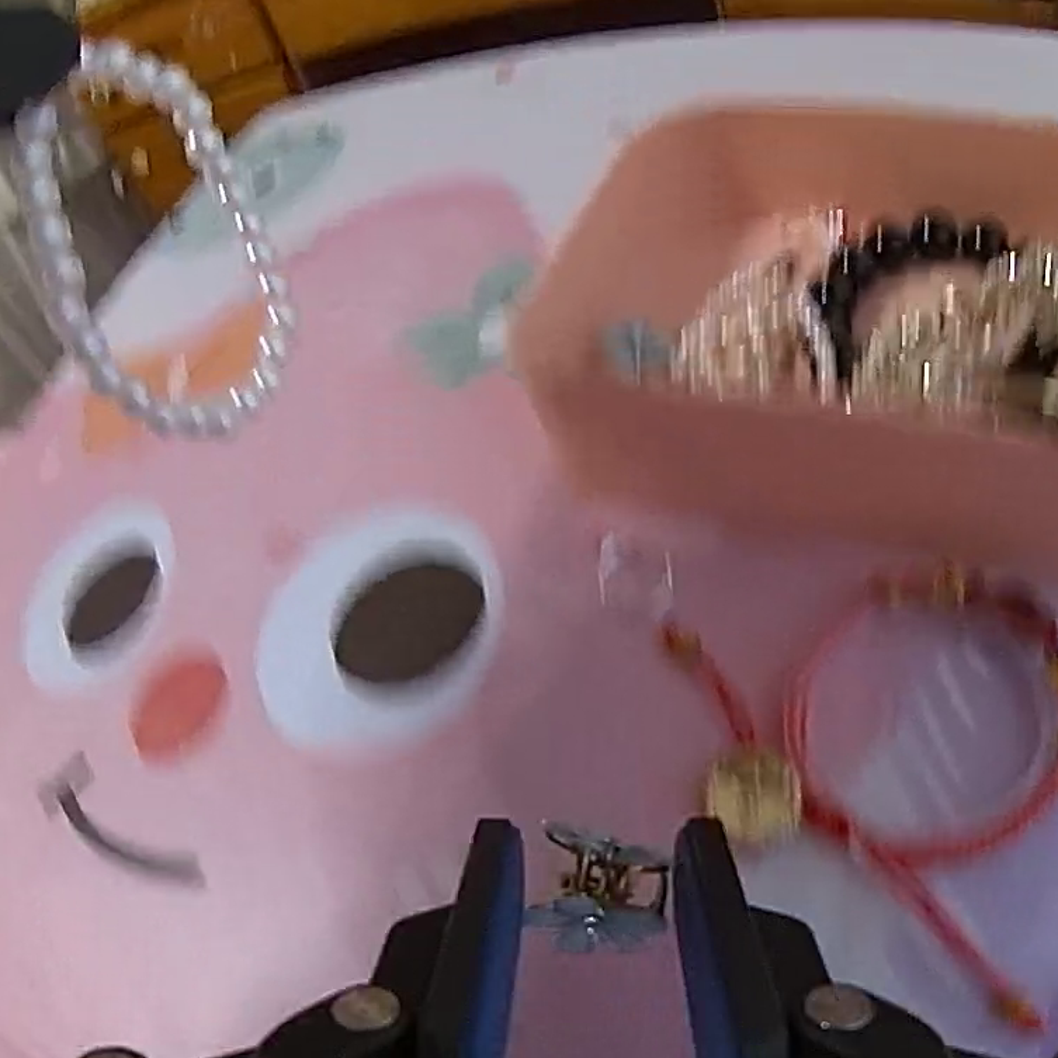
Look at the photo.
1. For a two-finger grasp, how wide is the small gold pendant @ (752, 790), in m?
Somewhere near 0.019 m.
